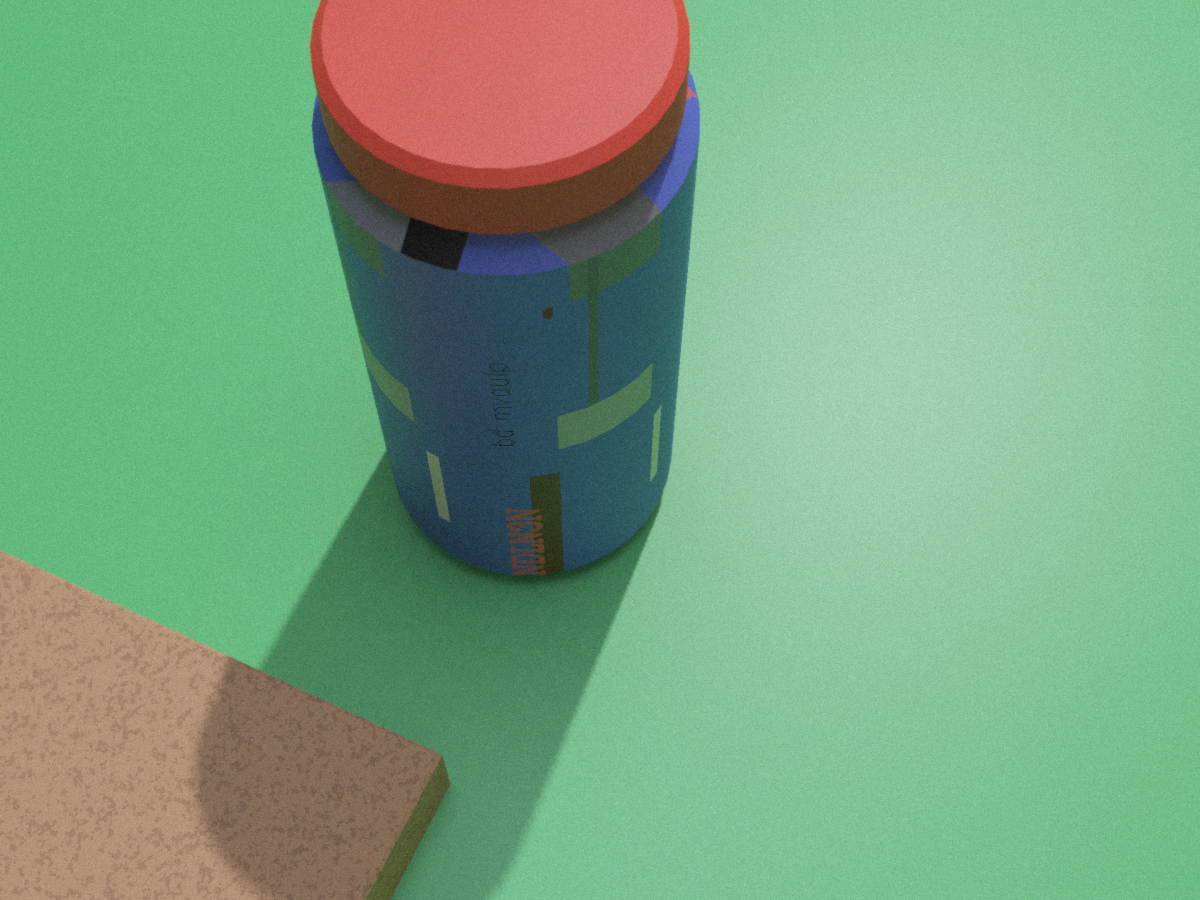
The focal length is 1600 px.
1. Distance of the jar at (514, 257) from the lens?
roughly 24.2 centimetres
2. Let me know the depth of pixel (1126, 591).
roughly 34.6 centimetres
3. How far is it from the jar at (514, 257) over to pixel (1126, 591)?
roughly 17.4 centimetres
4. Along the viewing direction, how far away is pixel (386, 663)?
roughly 33.8 centimetres
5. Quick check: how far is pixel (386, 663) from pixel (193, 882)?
roughly 6.3 centimetres
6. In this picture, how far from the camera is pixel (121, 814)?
roughly 30.1 centimetres
